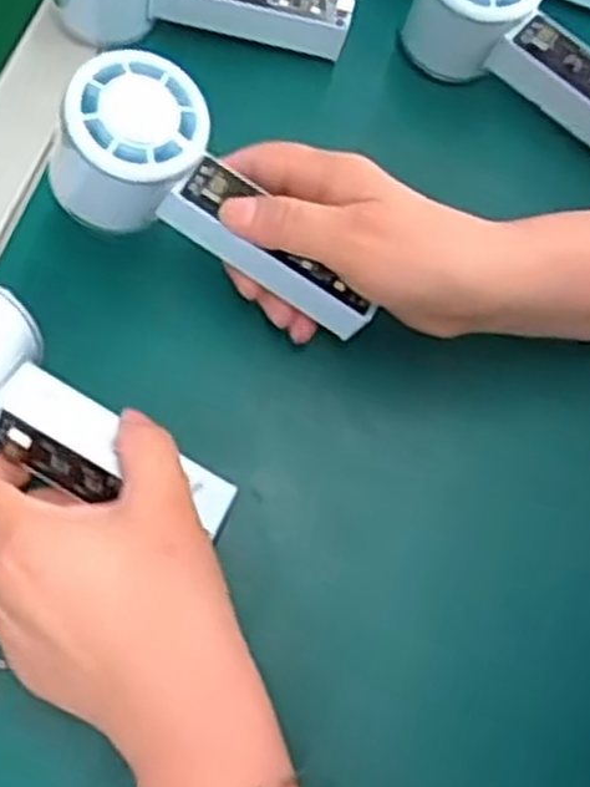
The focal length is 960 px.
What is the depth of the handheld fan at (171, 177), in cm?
40.7
